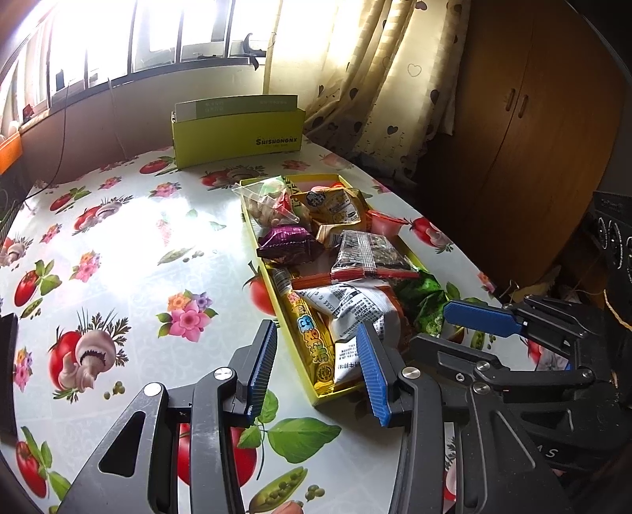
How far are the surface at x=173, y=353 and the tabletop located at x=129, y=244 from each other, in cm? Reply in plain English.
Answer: The tabletop located at x=129, y=244 lies at a distance from the surface at x=173, y=353 of about 16.8 centimeters.
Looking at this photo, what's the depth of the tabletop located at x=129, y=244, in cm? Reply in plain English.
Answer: In camera coordinates, the tabletop located at x=129, y=244 has a depth of 24.1 centimeters.
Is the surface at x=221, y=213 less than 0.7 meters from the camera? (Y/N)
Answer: Y.
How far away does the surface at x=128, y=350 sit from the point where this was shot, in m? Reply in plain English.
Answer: The depth of the surface at x=128, y=350 is 0.159 meters.
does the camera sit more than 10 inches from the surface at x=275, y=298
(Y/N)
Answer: N.
